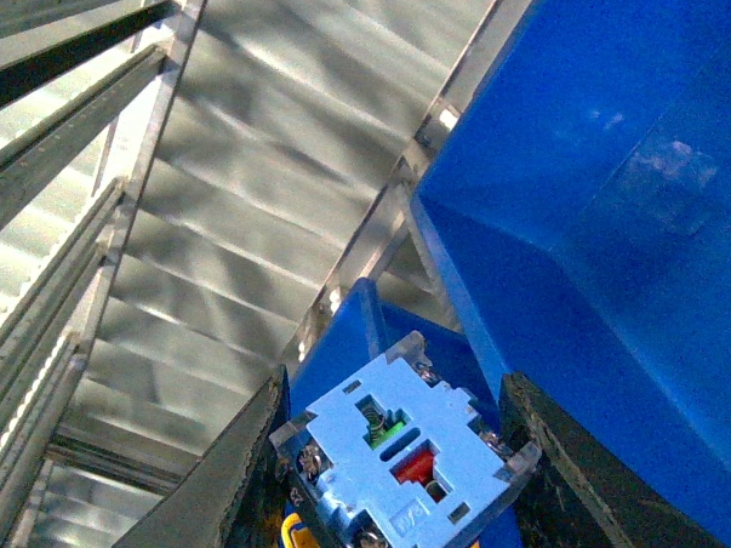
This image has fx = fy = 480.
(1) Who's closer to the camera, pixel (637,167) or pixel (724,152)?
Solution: pixel (724,152)
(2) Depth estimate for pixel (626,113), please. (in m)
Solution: 0.468 m
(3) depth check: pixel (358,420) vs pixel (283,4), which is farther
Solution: pixel (283,4)
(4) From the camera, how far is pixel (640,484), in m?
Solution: 0.068 m
